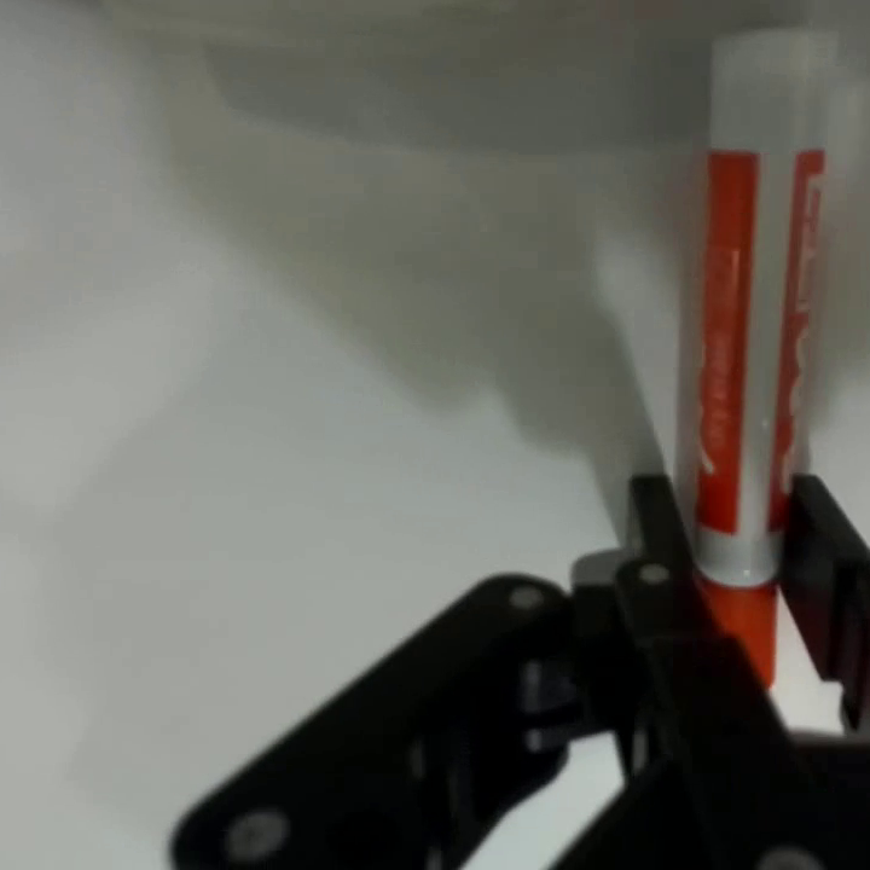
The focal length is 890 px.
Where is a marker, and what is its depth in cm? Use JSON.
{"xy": [775, 64], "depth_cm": 13.2}
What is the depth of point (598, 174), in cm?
14.6
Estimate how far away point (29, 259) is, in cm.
14.6
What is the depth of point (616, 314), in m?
0.156
